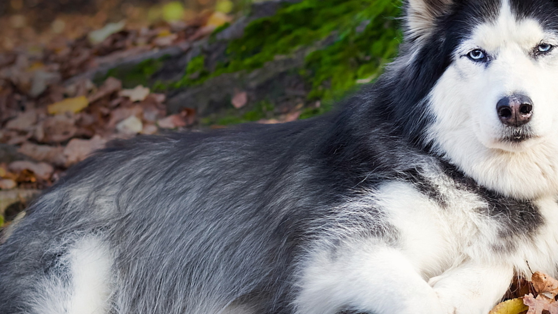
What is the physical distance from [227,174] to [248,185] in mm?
168

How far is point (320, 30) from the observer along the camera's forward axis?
5999mm

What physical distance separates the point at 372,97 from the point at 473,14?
73cm

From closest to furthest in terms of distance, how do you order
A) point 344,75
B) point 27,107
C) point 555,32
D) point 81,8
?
point 555,32
point 344,75
point 27,107
point 81,8

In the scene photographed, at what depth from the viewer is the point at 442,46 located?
2932 millimetres

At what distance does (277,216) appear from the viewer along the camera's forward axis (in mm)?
3169

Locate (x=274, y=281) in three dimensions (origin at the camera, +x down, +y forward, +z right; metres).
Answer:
(0.69, 3.12, -0.02)

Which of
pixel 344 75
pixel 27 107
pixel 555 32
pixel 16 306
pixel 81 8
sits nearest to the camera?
pixel 555 32

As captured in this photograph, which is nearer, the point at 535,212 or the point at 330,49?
the point at 535,212

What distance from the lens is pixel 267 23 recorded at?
20.8ft

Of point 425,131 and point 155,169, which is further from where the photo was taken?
point 155,169

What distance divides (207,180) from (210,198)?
0.12 meters

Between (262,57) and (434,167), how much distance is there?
3396mm

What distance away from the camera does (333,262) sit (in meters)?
2.75

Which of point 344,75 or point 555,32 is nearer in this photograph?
point 555,32

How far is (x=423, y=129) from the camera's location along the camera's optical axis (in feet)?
9.87

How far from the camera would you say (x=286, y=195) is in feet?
10.4

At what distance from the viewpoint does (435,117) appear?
2.96 m

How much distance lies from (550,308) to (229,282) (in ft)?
5.62

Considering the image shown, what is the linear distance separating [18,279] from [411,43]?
2699mm

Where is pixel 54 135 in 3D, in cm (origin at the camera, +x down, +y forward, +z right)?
(-22, 582, -231)

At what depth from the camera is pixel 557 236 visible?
2.91m

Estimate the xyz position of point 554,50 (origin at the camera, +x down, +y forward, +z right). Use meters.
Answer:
(-0.53, 2.72, 1.36)
